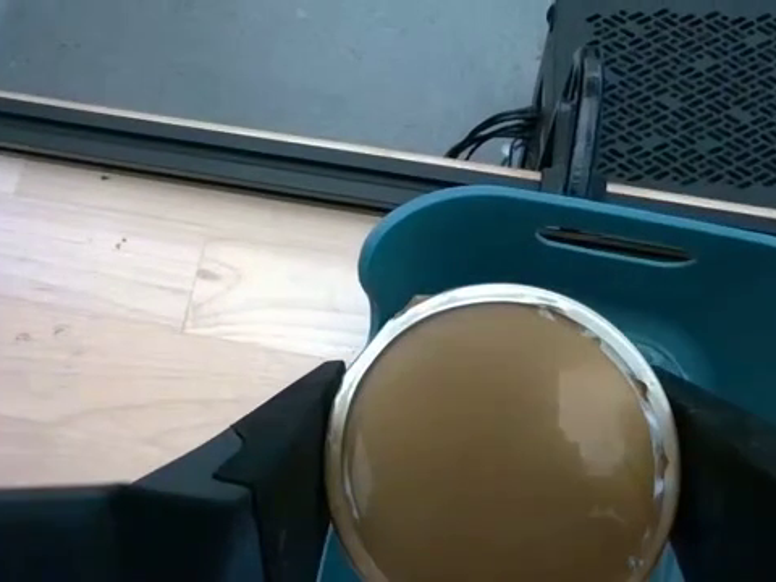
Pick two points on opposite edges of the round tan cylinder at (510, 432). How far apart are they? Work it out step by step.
Real span ≈ 5.5 cm
Endpoints: (327, 432), (676, 432)
Apparent span = 676 - 327 = 349 px
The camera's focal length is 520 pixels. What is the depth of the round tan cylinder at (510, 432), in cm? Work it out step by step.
Distance = focal length * real span / apparent span = 520 * 5.5 / 349 = 8.2 cm
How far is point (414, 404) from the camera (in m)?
0.09
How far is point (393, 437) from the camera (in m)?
0.08
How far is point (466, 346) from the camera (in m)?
0.09
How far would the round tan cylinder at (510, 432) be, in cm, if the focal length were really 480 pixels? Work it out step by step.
Distance = focal length * real span / apparent span = 480 * 5.5 / 349 = 7.6 cm
